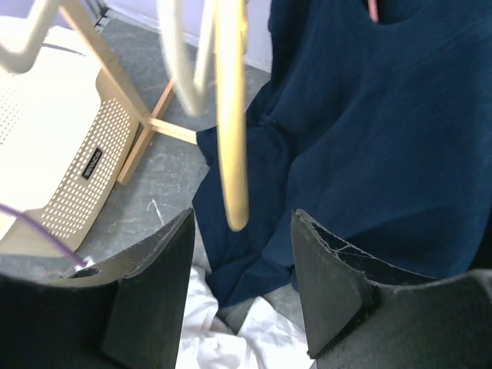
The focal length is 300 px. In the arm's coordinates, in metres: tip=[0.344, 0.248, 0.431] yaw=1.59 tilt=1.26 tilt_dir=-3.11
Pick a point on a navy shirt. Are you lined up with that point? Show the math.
Navy shirt: at (370, 121)
Going straight down, the gripper lands at: (244, 226)
Error right in the picture ≈ 0.076 m
Error up in the picture ≈ 0.063 m
Picture right, in the arm's axes = (cos(yaw), sin(yaw)) = (cos(1.59), sin(1.59)) = (-0.019, 1.000)
Picture up, in the arm's axes = (-sin(yaw), cos(yaw)) = (-1.000, -0.019)
Move = error right × picture right + error up × picture up = 0.076 × (-0.019, 1.000) + 0.063 × (-1.000, -0.019) = (-0.064, 0.075) m
Goal = tip + move = (0.344, 0.248) + (-0.064, 0.075) = (0.280, 0.323) m
Distance to move = √((-0.064)² + 0.075²) = 0.099 m
Lined up (within 0.02 m)? 0.099 ≥ 0.02, so no
